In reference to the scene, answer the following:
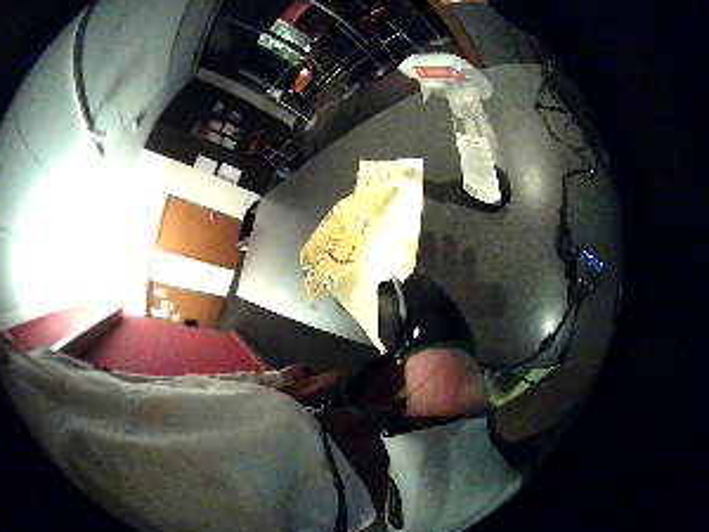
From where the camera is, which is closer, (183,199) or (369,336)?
(369,336)

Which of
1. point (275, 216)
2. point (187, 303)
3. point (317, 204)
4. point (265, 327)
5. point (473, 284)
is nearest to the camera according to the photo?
point (473, 284)

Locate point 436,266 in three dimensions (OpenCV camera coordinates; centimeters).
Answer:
(14.1, 0.1, 31.2)

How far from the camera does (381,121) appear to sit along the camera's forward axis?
1.453 feet

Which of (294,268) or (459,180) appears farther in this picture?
(294,268)

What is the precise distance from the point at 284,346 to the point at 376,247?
198.2cm

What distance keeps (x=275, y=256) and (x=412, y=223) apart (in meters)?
0.558

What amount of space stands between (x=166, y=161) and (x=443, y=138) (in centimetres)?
420.4

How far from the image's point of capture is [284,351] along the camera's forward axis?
1879 millimetres

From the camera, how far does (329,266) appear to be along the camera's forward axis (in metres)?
0.399

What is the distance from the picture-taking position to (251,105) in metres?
2.751

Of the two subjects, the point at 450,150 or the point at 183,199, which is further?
the point at 183,199

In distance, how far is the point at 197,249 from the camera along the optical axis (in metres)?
2.901

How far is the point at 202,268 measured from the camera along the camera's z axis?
3096mm

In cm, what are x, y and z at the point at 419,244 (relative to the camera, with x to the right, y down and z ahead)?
(12.0, -3.7, 33.7)

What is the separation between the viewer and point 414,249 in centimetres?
32.6

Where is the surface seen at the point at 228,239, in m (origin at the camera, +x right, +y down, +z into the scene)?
(-2.705, -0.542, 3.316)

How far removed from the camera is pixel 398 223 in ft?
1.140

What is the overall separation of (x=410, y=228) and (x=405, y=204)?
0.049 metres

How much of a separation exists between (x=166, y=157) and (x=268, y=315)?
11.627ft

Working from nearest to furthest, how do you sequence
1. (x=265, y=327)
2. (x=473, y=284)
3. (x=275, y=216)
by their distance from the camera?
(x=473, y=284) → (x=275, y=216) → (x=265, y=327)

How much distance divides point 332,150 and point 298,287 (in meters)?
0.496

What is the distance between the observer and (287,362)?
1.803 m
